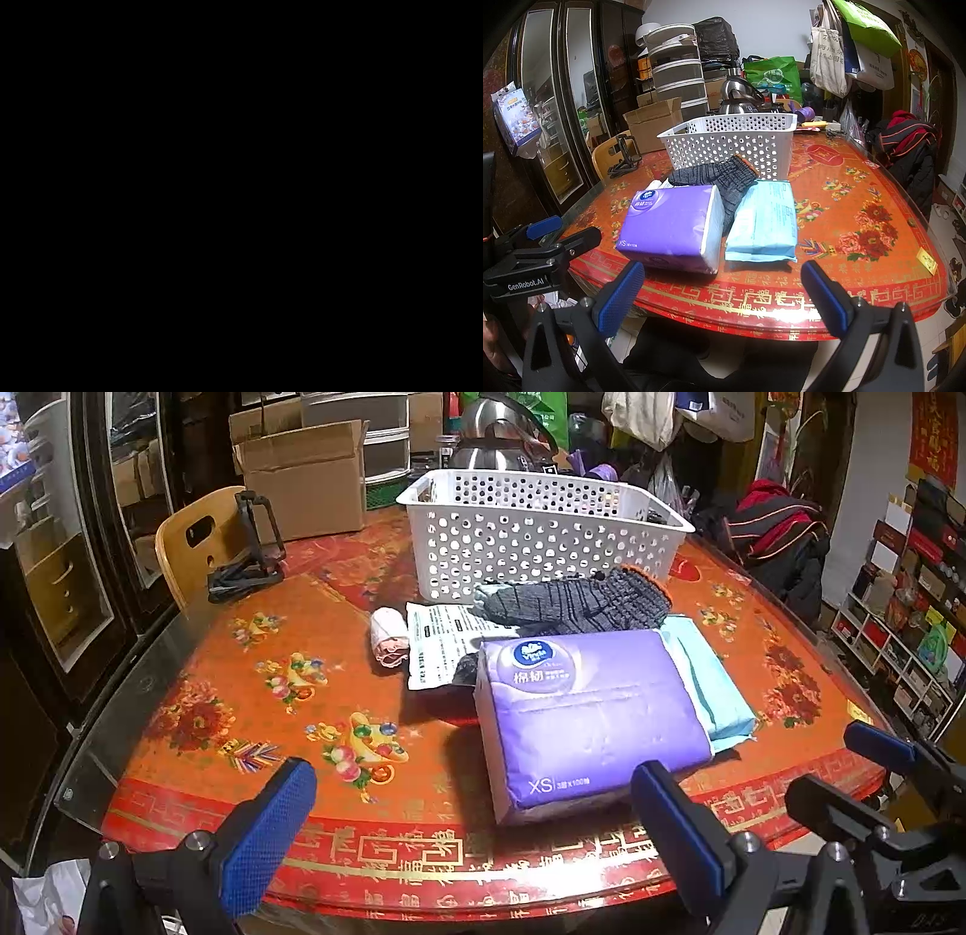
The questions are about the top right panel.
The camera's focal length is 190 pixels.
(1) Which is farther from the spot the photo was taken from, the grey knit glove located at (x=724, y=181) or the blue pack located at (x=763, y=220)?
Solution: grey knit glove
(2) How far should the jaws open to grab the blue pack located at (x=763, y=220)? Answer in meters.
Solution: 0.085
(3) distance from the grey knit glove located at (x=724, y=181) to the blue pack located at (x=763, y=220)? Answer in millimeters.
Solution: 96
